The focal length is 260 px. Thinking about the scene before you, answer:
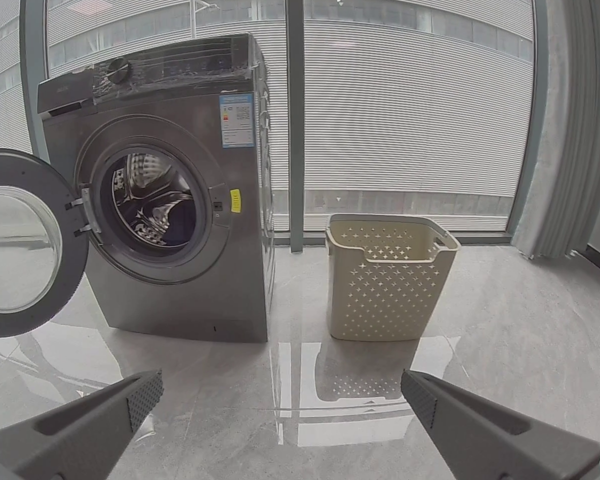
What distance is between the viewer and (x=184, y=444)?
0.480m

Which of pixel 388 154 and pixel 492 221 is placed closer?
pixel 388 154

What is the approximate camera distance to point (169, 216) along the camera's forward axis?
0.686 m

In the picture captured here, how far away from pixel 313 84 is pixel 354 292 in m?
0.931

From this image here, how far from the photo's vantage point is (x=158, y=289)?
686mm

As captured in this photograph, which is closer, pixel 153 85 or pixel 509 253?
pixel 153 85

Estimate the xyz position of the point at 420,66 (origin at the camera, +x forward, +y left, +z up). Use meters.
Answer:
(1.063, -0.598, 0.831)

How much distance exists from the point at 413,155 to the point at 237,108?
107.9 centimetres

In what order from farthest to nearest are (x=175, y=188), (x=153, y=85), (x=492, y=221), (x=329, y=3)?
1. (x=492, y=221)
2. (x=329, y=3)
3. (x=175, y=188)
4. (x=153, y=85)

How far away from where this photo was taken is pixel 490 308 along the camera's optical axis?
0.946 meters

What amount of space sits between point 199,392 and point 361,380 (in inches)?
17.93

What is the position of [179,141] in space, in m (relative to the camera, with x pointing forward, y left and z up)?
(0.513, 0.261, 0.218)

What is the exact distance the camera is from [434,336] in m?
0.829

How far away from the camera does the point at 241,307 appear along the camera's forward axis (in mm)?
713

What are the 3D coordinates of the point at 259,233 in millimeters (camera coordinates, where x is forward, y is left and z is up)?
(613, 96, 15)

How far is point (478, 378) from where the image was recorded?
2.154 feet

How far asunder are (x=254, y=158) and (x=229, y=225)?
171 mm

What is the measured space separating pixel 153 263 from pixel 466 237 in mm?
1694

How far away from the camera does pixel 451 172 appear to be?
1.330 meters

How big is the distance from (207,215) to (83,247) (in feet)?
1.209

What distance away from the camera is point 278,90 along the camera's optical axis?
108.0 centimetres

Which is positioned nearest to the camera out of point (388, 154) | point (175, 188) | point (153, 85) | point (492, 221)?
point (153, 85)

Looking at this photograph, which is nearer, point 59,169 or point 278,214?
point 59,169
